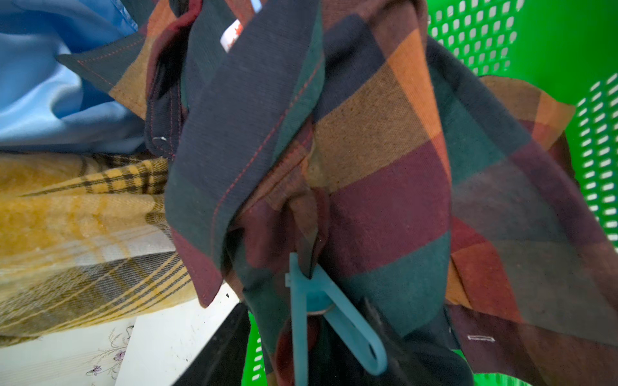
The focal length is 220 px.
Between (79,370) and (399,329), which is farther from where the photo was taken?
(79,370)

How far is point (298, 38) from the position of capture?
66 millimetres

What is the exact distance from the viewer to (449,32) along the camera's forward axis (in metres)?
0.177

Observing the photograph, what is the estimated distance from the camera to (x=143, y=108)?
0.485 ft

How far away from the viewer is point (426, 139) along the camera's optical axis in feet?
0.236

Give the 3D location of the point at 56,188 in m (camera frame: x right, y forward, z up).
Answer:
(-0.135, 0.117, 0.001)

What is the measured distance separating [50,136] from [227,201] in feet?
0.396

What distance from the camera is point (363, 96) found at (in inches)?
2.87

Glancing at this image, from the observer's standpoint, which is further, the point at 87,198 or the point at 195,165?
the point at 87,198

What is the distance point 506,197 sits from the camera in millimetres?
94

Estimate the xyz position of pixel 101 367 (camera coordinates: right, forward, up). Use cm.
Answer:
(-46.4, 49.1, -37.6)

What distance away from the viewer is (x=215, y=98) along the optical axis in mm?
78

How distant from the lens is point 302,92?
2.75 inches

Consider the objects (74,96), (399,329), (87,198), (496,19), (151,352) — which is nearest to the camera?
(399,329)

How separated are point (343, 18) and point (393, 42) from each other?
1.7cm

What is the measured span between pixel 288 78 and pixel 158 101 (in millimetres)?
103

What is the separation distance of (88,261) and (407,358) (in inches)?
5.64

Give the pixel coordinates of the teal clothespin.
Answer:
(303, 300)
